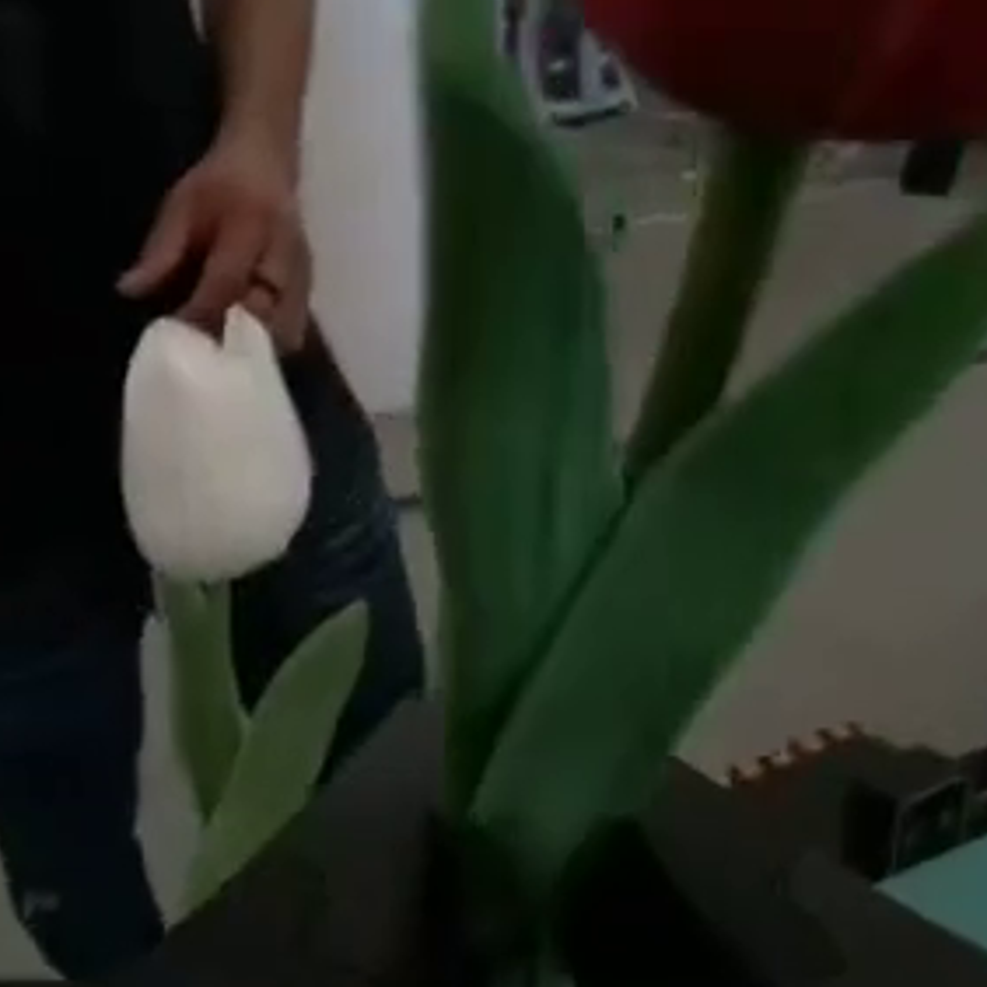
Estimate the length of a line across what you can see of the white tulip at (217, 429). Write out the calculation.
Actual span ≈ 4.2 cm
Edges: (217, 341), (217, 579)
Span in pixels = 579 - 341 = 238 px
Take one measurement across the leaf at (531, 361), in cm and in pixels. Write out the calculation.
Actual span ≈ 1.3 cm
Edges: (423, 371), (604, 355)
Span in pixels = √((604 - 423)² + (371 - 355)²) = 182 px
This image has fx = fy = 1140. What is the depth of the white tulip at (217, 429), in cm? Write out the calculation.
Distance = focal length × actual span / span in pixels = 1140 × 4.2 / 238 = 20.1 cm
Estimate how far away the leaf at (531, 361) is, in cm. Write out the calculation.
Distance = focal length × actual span / span in pixels = 1140 × 1.3 / 182 = 8.1 cm
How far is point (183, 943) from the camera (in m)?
0.063
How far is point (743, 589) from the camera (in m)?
0.080
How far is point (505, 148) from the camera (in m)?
0.079
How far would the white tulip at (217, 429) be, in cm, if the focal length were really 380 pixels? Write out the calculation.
Distance = focal length × actual span / span in pixels = 380 × 4.2 / 238 = 6.7 cm
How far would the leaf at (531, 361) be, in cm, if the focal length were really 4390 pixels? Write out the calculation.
Distance = focal length × actual span / span in pixels = 4390 × 1.3 / 182 = 31.4 cm
